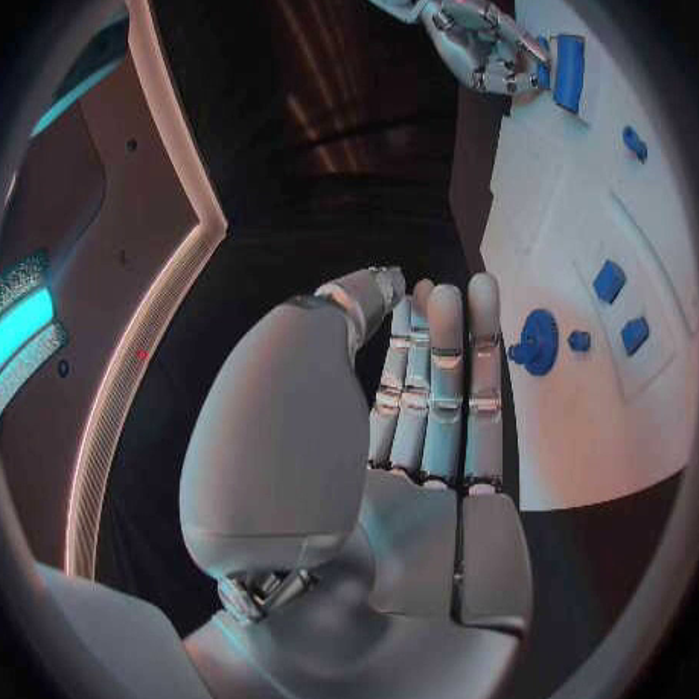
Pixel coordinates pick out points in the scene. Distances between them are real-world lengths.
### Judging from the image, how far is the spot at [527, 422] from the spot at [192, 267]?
192 centimeters.

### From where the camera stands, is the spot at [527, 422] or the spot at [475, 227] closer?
The spot at [527, 422].

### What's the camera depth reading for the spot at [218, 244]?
149 centimeters.

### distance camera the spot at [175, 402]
89 centimeters.

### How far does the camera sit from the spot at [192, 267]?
130 centimeters.

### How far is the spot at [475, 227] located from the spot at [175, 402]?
141 centimeters.

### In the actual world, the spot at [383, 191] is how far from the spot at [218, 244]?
140 centimeters.

